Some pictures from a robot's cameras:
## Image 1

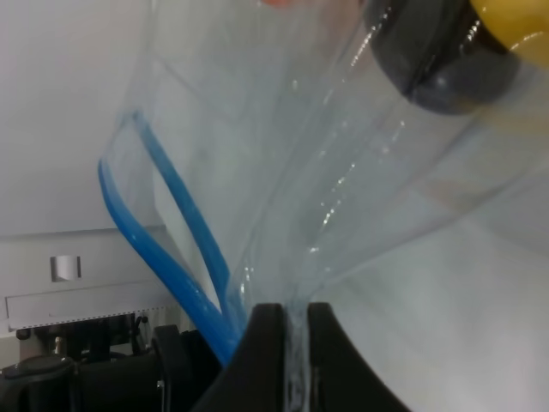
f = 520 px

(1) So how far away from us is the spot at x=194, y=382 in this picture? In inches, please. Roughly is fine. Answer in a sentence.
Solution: Seen from the camera, the spot at x=194, y=382 lies at a depth of 24 in.
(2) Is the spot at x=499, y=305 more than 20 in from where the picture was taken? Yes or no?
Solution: No.
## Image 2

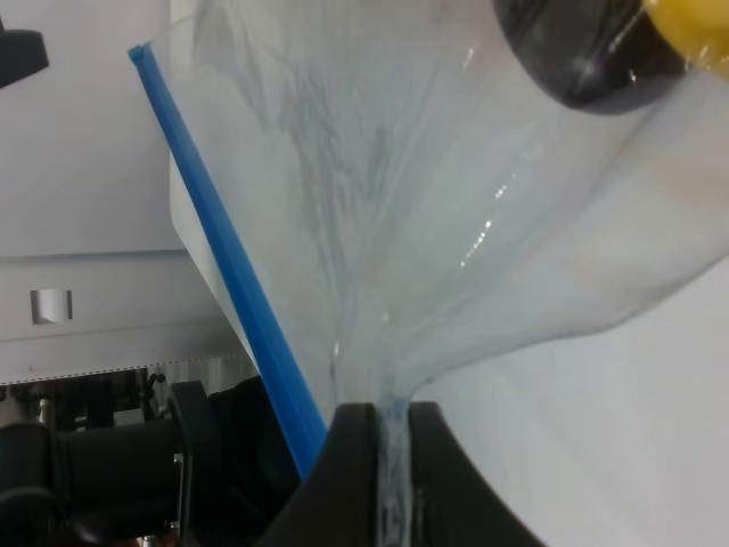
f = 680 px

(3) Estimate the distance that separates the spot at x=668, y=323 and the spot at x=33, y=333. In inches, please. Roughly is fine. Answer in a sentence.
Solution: The spot at x=668, y=323 and the spot at x=33, y=333 are 67 in apart.
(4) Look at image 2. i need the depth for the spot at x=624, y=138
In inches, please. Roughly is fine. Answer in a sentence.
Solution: The z-distance from the camera to the spot at x=624, y=138 is 9 in.
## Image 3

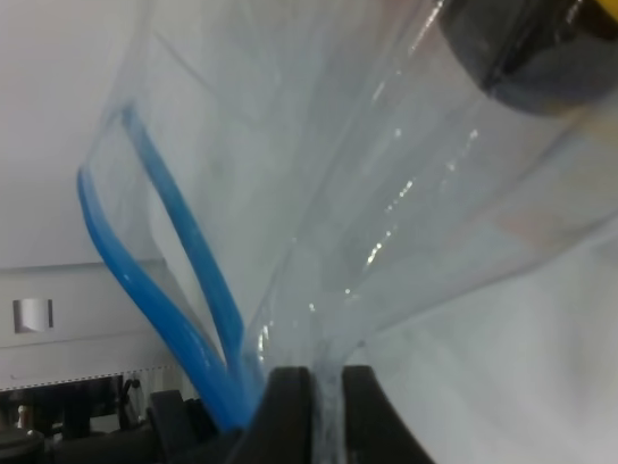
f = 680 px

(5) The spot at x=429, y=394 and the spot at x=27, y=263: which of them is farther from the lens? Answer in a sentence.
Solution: As for the spot at x=429, y=394 and the spot at x=27, y=263, the farther away is the spot at x=27, y=263.
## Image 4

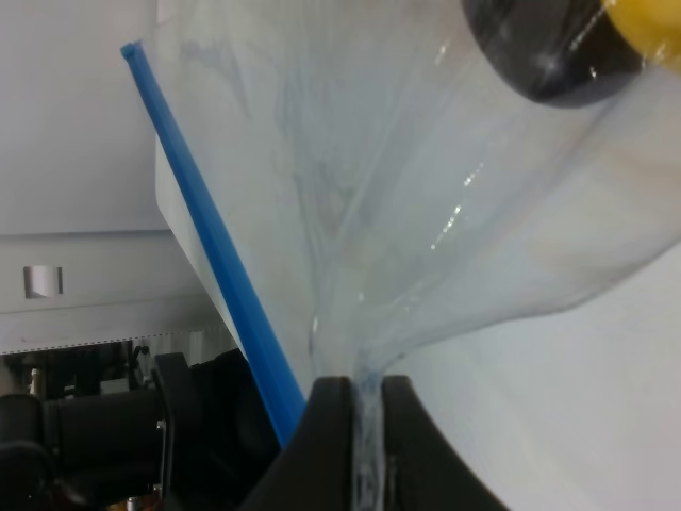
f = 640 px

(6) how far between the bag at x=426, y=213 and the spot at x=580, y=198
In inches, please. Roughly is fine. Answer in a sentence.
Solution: The distance separating the bag at x=426, y=213 and the spot at x=580, y=198 is roughly 3 in.
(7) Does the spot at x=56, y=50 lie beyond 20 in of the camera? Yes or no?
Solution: Yes.
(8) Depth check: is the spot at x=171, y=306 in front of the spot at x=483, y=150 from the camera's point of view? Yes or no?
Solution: No.
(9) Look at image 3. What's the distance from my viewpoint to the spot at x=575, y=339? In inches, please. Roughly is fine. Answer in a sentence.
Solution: The spot at x=575, y=339 sits 8 in from the camera.
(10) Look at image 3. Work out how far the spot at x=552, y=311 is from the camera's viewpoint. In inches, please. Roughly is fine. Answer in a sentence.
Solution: Measured from the camera, the spot at x=552, y=311 is 9 in away.
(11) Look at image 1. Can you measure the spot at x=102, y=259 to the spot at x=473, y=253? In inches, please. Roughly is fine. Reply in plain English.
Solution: Straight-line distance, the spot at x=102, y=259 to the spot at x=473, y=253: 63 in.
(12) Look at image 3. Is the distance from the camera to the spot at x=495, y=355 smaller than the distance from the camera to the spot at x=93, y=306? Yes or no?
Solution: Yes.
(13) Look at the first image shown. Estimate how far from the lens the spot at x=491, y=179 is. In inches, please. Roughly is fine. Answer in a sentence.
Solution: The spot at x=491, y=179 has a depth from the camera of 8 in.
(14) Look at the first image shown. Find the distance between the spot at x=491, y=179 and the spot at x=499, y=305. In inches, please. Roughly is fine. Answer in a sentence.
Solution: The distance separating the spot at x=491, y=179 and the spot at x=499, y=305 is roughly 2 in.
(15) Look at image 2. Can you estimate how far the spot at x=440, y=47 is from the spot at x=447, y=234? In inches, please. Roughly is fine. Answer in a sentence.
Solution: The spot at x=447, y=234 and the spot at x=440, y=47 sit about 3 in from each other.
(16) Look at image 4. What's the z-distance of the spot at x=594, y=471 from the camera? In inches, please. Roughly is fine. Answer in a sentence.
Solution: The spot at x=594, y=471 lies at roughly 4 in from the camera.
